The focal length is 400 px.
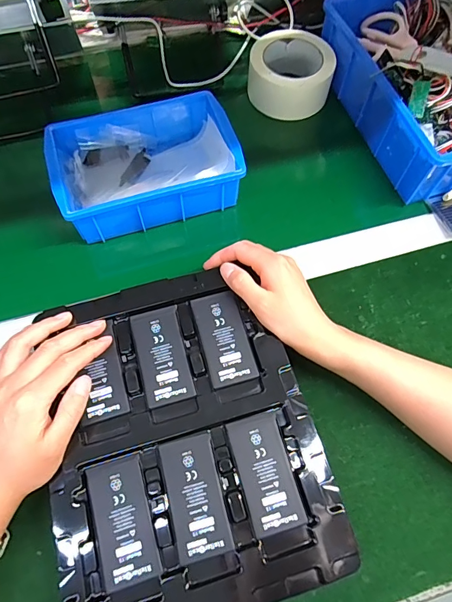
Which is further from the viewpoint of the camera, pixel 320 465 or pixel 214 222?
pixel 214 222

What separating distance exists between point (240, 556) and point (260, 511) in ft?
0.113

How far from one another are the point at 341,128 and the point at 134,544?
55.9 cm

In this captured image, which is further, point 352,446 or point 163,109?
point 163,109

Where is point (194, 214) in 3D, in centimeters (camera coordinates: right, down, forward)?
(-3.7, -10.2, 46.4)

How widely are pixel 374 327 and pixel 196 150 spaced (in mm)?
300

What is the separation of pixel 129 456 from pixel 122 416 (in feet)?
0.109

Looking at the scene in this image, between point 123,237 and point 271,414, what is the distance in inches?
10.49

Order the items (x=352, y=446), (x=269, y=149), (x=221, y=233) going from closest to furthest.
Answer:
1. (x=352, y=446)
2. (x=221, y=233)
3. (x=269, y=149)

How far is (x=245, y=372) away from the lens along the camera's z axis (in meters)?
0.355

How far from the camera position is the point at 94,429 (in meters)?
0.335

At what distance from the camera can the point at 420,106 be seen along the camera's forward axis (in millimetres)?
433

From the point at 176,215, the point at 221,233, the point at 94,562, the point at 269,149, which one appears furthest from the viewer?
the point at 269,149

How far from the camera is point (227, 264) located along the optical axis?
1.249ft

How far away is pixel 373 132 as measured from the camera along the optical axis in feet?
1.629

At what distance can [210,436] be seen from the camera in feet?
1.097

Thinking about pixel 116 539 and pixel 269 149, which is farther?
pixel 269 149

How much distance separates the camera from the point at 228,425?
1.109 ft

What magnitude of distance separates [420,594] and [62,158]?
0.539m

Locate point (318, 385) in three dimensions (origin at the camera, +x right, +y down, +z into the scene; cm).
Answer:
(9.1, 8.3, 38.9)

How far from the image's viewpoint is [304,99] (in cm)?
51.1

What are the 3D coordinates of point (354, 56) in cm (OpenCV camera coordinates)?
(15.8, -30.0, 48.6)

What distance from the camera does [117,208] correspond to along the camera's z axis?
1.363 feet
